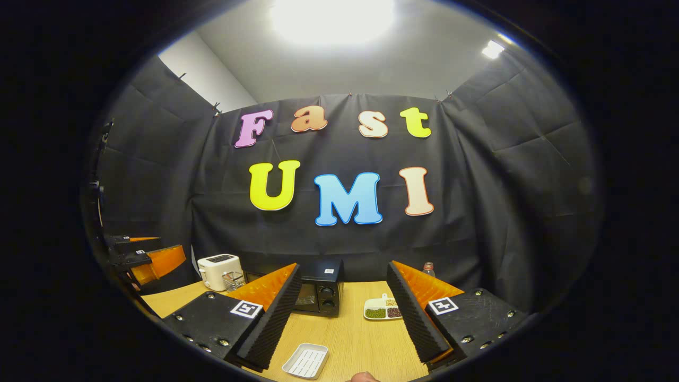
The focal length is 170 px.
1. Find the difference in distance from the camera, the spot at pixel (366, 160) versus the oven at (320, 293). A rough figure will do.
48 cm
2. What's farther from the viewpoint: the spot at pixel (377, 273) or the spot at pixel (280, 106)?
The spot at pixel (280, 106)
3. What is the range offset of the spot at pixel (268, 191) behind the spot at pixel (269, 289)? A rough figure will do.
79 cm
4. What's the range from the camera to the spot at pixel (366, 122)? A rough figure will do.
96 cm
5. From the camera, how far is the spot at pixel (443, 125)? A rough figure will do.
93 cm
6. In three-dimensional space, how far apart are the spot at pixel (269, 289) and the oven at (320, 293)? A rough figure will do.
40 cm
